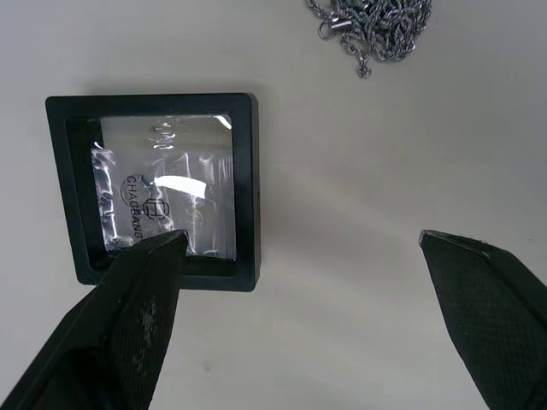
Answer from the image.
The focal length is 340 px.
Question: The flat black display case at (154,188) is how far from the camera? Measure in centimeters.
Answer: 13.2cm.

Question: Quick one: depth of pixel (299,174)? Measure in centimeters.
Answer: 12.9cm.

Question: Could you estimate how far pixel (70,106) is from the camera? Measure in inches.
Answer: 4.6in.

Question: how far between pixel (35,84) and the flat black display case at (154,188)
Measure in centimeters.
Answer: 6.0cm.

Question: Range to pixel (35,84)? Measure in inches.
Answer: 5.0in.

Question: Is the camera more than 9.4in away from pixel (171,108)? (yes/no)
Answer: No.

